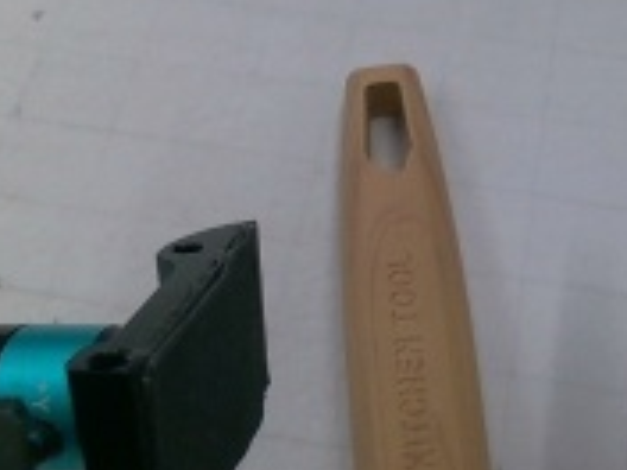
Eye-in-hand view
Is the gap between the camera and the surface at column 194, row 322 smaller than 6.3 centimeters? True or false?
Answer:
false
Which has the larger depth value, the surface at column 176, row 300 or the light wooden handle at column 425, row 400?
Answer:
light wooden handle at column 425, row 400
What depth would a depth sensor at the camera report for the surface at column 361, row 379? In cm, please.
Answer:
13.6
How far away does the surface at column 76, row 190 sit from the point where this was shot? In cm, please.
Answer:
17.6
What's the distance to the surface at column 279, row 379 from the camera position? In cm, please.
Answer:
15.3
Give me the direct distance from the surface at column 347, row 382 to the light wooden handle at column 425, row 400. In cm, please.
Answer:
2.4
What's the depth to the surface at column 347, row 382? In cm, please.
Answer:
15.1
